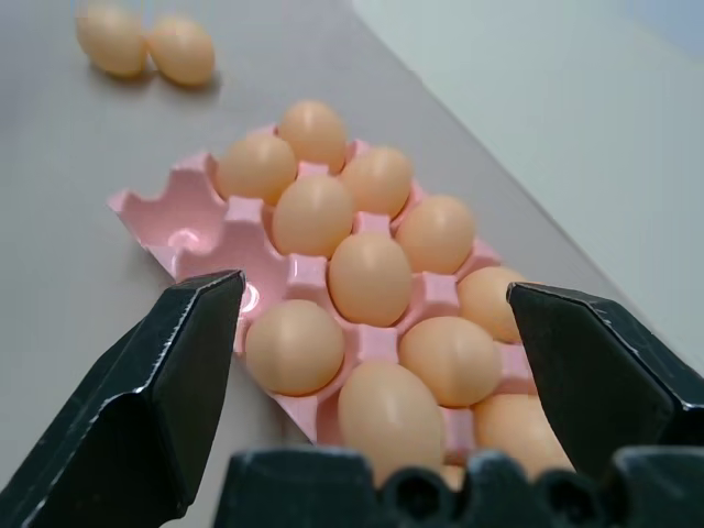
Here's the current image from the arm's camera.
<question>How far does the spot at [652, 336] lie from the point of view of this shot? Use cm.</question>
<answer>It's about 6.7 cm away.</answer>
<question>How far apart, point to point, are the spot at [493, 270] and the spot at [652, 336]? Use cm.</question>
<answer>Roughly 14.9 cm in a straight line.</answer>
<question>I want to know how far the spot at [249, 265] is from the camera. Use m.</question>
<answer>It's roughly 0.213 m from the lens.</answer>
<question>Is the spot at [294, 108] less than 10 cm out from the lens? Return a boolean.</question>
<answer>false</answer>
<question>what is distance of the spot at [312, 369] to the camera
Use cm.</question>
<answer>16.6 cm from the camera.</answer>
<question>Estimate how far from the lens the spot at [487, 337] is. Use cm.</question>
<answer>Around 18.4 cm.</answer>
